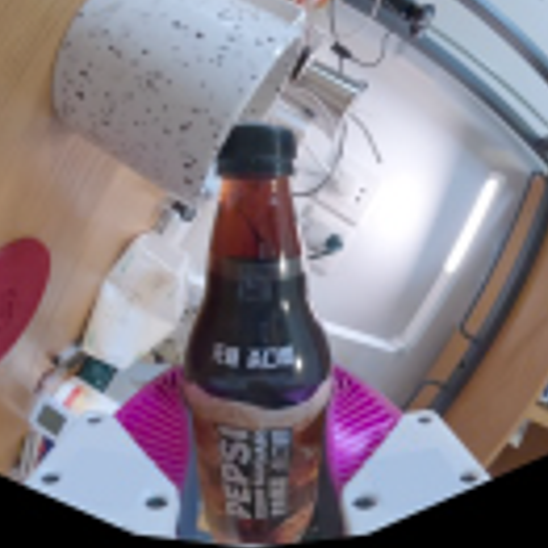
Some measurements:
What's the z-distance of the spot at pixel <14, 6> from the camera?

~6 cm

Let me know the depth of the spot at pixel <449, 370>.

~55 cm

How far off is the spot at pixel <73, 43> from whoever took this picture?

~9 cm

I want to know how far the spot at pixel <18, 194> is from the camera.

~12 cm

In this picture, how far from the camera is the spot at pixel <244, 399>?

~10 cm

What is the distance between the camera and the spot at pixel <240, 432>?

~10 cm

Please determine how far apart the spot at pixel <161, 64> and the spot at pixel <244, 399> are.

~10 cm

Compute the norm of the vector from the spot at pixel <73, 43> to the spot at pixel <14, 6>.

~3 cm

